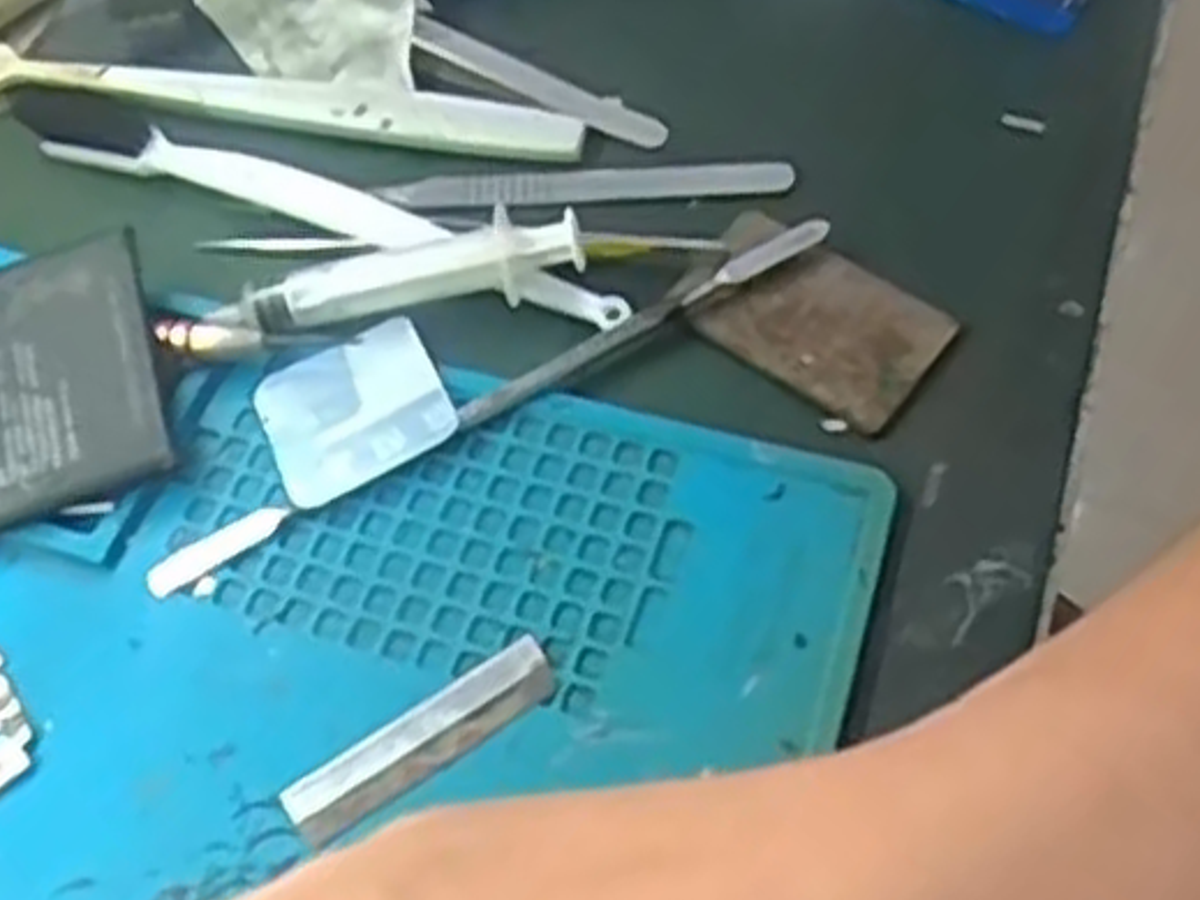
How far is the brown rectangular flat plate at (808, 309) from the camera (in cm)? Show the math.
Edge pixels: (724, 231), (942, 355)
Real size ≈ 5.9 cm
Apparent size = √((942 − 724)² + (355 − 231)²) = 251 px
Focal length ≈ 1500 px
Depth = focal length × real size ÷ apparent size = 1500 × 5.9 ÷ 251 = 35.3 cm
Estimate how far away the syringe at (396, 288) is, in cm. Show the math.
Edge pixels: (176, 351), (578, 220)
Real size ≈ 10.0 cm
Apparent size = √((578 − 176)² + (351 − 220)²) = 423 px
Depth = focal length × real size ÷ apparent size = 1500 × 10.0 ÷ 423 = 35.5 cm
